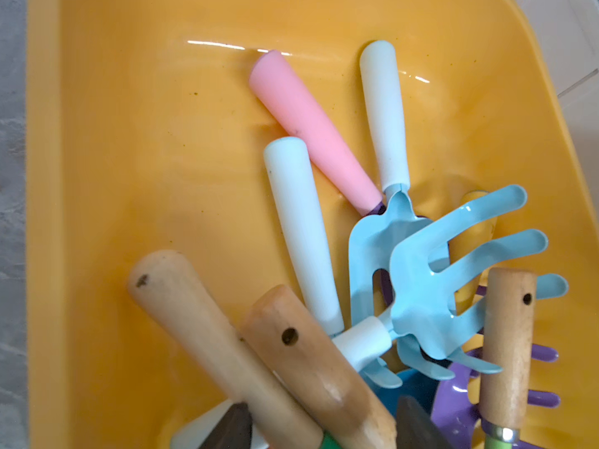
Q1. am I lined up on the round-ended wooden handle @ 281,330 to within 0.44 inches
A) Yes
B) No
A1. B)

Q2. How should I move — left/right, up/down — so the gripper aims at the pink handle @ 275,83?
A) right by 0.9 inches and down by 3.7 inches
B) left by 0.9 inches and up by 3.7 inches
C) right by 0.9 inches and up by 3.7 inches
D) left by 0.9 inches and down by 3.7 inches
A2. B)

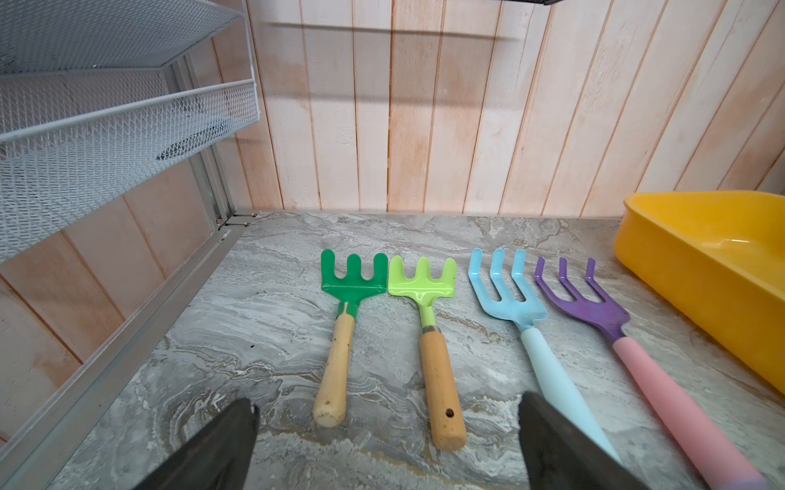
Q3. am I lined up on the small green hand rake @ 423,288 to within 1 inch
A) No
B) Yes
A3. A)

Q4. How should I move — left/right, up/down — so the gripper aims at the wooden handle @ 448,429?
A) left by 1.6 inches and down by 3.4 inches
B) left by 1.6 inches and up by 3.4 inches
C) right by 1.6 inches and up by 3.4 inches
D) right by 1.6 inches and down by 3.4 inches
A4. D)

